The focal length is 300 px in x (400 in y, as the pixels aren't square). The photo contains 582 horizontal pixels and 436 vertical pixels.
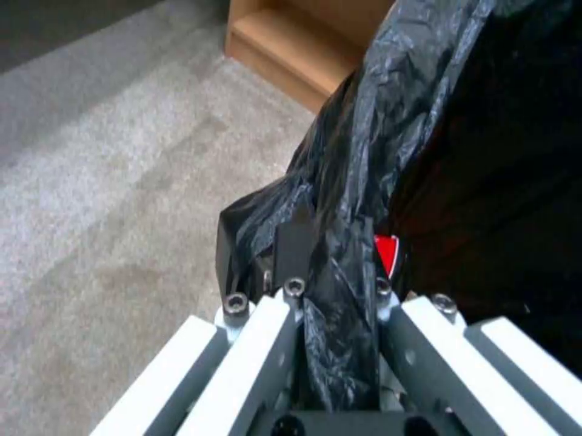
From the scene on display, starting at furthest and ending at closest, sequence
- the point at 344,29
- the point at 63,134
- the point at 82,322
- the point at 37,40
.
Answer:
the point at 344,29 → the point at 37,40 → the point at 63,134 → the point at 82,322

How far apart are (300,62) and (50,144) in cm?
55.2

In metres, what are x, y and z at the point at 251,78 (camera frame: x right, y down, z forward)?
(-0.103, -0.272, 0.778)

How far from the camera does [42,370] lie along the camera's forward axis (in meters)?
0.339

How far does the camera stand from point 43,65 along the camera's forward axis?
22.63 inches

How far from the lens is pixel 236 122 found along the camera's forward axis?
671 mm

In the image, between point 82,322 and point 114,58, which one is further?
point 114,58

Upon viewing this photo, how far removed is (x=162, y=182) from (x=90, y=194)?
0.109 m

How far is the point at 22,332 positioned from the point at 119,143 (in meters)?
0.276

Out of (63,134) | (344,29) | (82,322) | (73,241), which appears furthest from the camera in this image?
(344,29)

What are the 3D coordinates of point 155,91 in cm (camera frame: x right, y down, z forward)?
(-29.1, -20.2, 63.8)

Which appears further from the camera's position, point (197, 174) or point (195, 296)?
point (197, 174)

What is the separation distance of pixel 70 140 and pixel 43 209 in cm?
11.8

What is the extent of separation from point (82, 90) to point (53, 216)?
239 mm

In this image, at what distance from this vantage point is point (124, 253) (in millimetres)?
438

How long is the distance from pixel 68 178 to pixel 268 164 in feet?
1.154

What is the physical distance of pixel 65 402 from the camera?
1.084 ft

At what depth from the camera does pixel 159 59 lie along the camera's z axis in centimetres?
69.7

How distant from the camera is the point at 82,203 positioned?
1.499 ft

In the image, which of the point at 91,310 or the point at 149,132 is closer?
the point at 91,310

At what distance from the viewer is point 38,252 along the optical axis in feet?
1.318

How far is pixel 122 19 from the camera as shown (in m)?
0.733

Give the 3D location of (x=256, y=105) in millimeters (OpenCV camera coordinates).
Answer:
(-82, -203, 724)
